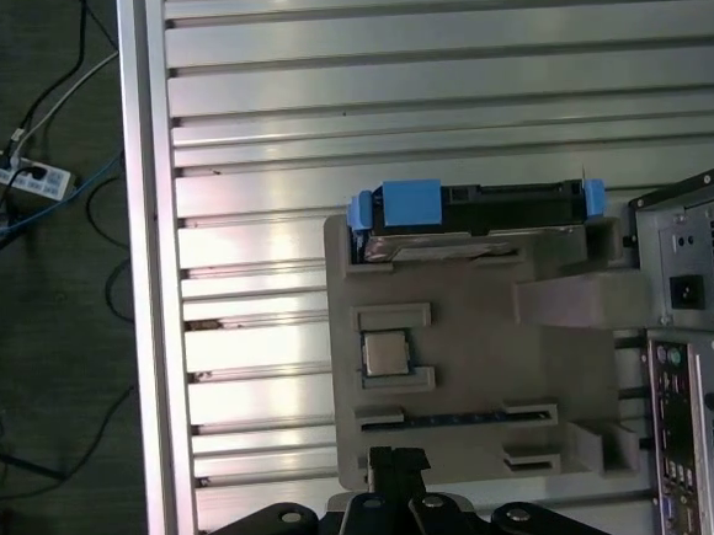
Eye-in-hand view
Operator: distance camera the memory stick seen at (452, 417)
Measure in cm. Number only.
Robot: 35.6
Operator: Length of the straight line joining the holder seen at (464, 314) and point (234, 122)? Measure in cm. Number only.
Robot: 23.4
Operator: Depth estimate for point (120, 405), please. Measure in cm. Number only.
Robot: 119.3
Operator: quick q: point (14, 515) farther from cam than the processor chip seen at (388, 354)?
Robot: yes
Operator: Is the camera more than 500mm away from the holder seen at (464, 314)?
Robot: no
